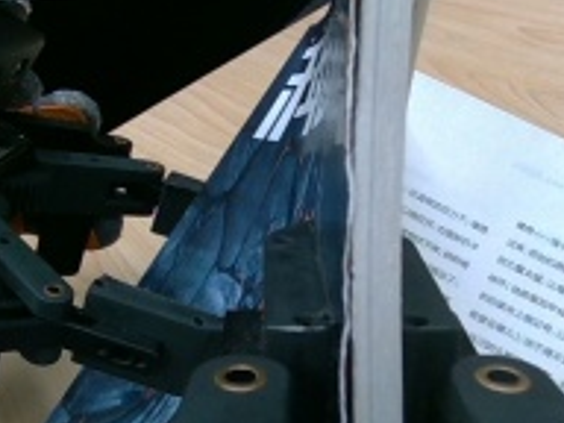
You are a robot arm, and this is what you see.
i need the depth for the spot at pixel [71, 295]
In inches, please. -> 6.1 in
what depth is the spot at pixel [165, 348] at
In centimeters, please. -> 15.9 cm
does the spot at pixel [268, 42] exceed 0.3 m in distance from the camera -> Yes
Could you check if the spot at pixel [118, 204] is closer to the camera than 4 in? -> No
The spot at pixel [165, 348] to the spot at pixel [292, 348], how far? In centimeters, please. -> 9.0 cm
